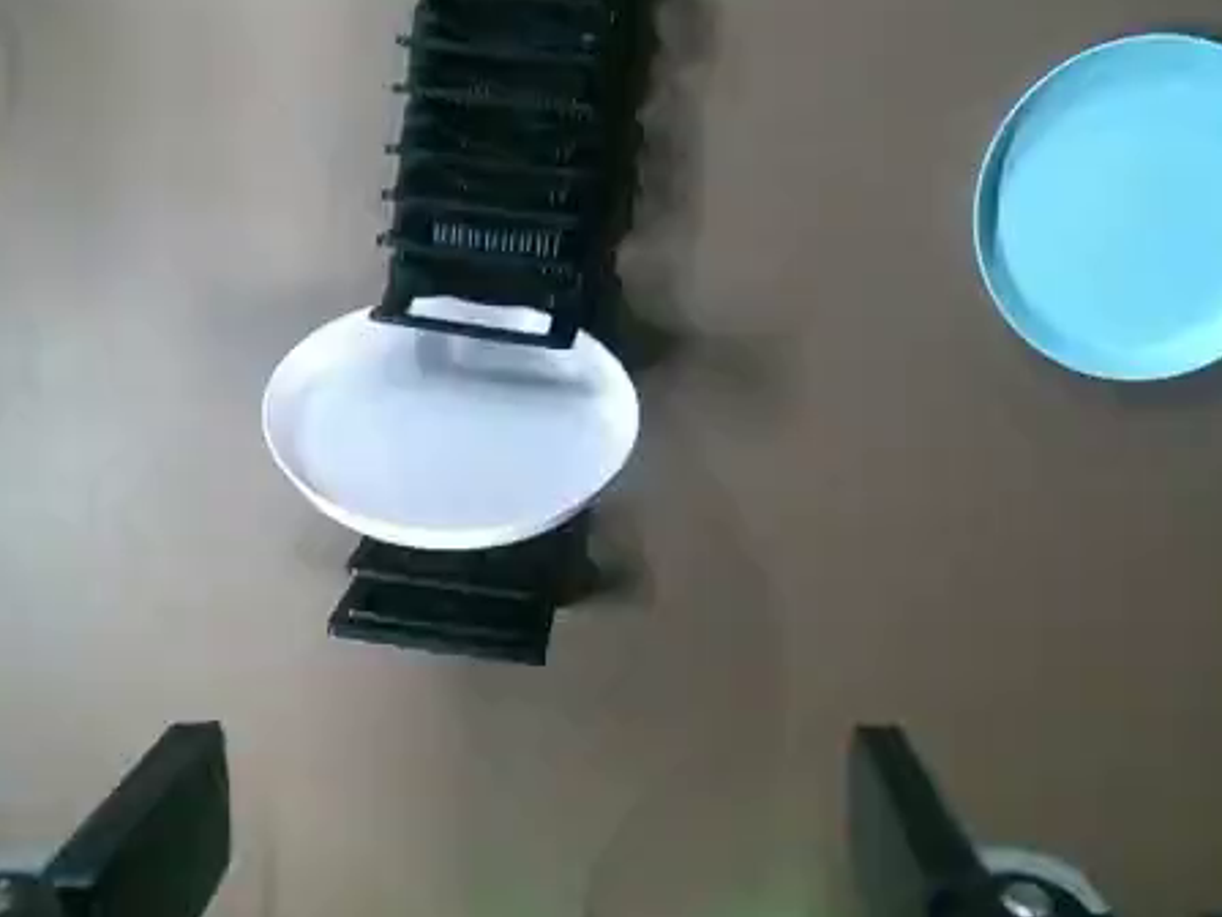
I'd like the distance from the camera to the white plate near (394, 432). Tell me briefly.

Maybe 21.3 inches.

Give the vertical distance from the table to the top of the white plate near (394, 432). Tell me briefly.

Its top is 6.6 inches up.

